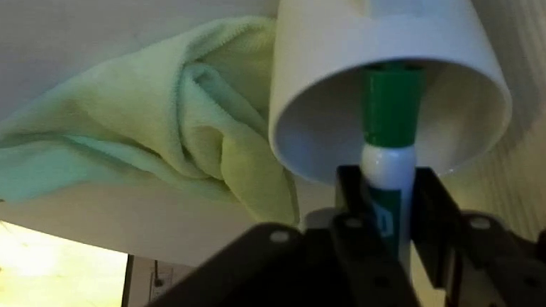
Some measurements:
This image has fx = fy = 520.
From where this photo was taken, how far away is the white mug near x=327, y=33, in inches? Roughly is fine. The camera is 6 inches from the white mug near x=327, y=33.
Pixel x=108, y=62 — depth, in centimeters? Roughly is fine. Close to 30 centimeters.
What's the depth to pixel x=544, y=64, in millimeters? The depth is 173 millimeters.
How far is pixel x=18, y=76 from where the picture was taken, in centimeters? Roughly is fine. Close to 32 centimeters.
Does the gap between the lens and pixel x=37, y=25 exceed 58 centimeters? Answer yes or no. no
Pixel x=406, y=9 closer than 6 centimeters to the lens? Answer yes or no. no
